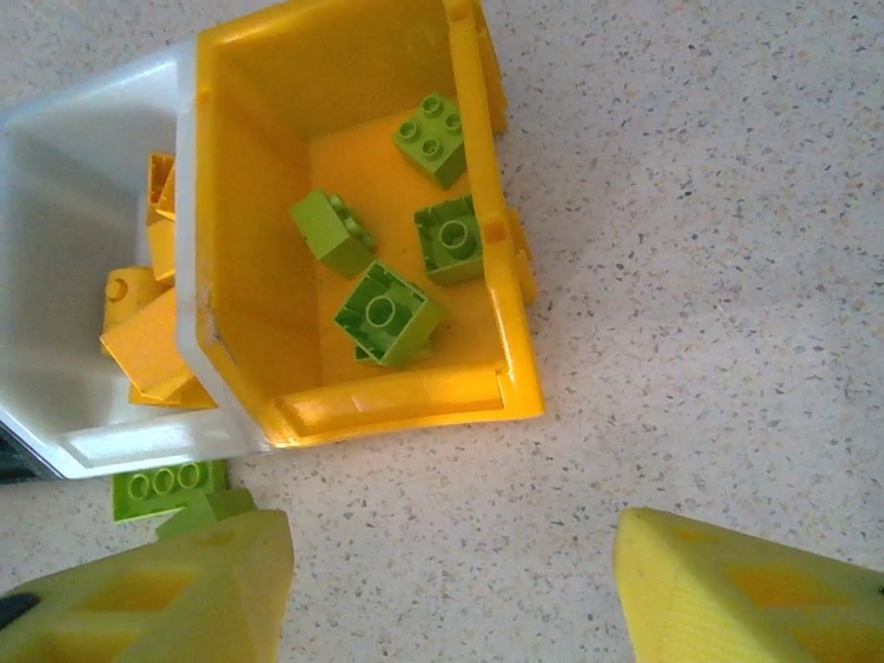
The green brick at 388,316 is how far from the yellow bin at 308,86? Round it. About 12 cm
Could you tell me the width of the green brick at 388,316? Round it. About 4 cm
